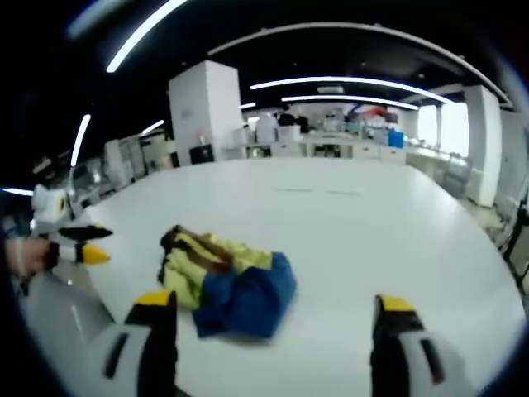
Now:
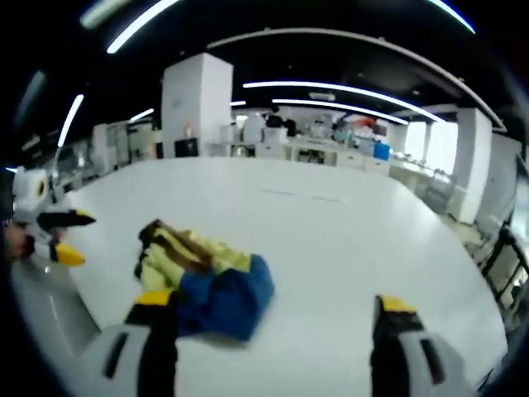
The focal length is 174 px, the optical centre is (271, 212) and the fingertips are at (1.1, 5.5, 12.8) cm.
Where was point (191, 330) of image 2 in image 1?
[213, 330]
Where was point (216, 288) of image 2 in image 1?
[238, 287]
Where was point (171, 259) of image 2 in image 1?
[193, 262]
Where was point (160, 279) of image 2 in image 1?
[183, 281]
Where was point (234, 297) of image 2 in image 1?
[255, 295]
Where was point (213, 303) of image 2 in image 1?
[235, 302]
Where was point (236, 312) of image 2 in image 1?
[258, 309]
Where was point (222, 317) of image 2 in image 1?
[244, 315]
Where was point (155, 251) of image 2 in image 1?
[177, 255]
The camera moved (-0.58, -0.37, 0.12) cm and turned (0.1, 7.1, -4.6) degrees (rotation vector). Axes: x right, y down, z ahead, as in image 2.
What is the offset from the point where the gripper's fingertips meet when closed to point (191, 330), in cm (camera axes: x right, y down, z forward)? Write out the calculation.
Match in image 1: (213, 330)
Lens distortion: too large to triangulate
Estimated depth ≈ 15.7 cm
Right of the camera ≈ -9.7 cm
Down from the camera ≈ 14.2 cm
Offset = (right, down, depth) - fingertips = (-9.7, 14.2, 15.7) - (1.1, 5.5, 12.8) = (-10.8, 8.7, 2.9) cm
Would the fingertips close on that exact spot? no
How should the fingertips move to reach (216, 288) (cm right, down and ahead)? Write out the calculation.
Match in image 1: (238, 287)
Lens distortion: small
Corrected for the turn = (238, 287) rotated by (-0.1, -7.1, 4.6) degrees = (209, 286)
Shift in x = 209 - 216 = -7 px, too small to triangulate
Estimated depth ≈ 18.5 cm
Right of the camera ≈ -6.5 cm
Down from the camera ≈ 9.0 cm
Offset = (right, down, depth) - fingertips = (-6.5, 9.0, 18.5) - (1.1, 5.5, 12.8) = (-7.6, 3.5, 5.7) cm
Would the fingertips close on that exact spot? no
